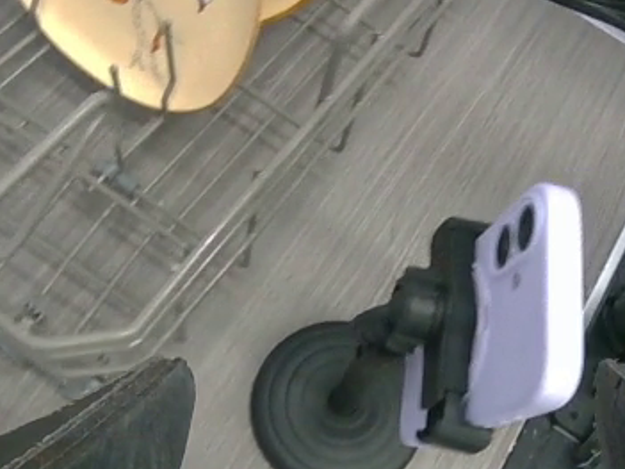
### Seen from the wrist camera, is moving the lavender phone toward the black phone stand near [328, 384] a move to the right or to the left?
left

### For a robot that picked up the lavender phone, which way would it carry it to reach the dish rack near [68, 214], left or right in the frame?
left

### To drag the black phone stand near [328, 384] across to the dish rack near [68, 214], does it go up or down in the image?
up

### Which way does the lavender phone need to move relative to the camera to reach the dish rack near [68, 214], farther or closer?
farther

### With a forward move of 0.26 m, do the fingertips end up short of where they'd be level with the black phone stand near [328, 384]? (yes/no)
No.

